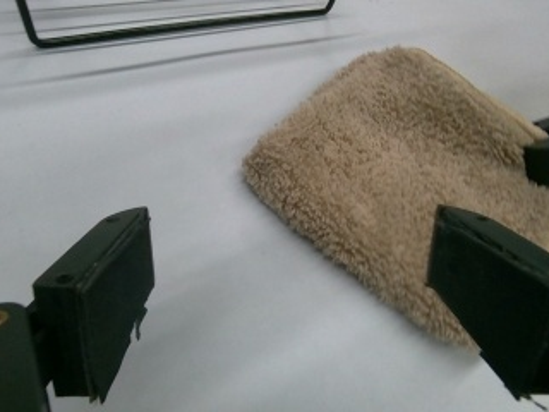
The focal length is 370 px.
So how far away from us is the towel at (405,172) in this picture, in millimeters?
185 millimeters.
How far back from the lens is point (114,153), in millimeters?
161 millimeters.
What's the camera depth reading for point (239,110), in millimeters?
197 millimeters.
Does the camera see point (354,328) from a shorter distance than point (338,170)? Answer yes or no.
Yes.
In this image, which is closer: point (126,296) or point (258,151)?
Point (126,296).
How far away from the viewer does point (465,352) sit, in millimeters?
156 millimeters.
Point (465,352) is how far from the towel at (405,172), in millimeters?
83 millimeters.
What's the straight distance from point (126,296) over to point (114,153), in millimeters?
100 millimeters.
